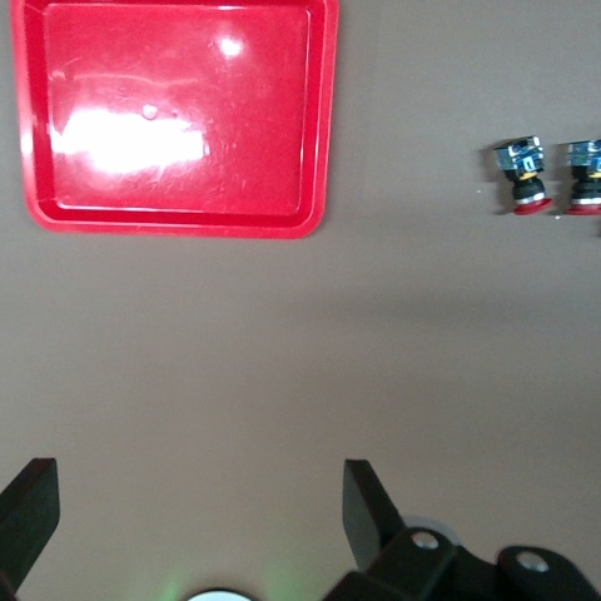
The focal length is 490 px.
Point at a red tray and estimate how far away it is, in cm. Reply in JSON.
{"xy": [175, 118], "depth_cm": 53.6}
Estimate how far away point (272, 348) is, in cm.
59.9
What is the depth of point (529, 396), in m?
0.601
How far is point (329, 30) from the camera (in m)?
0.481
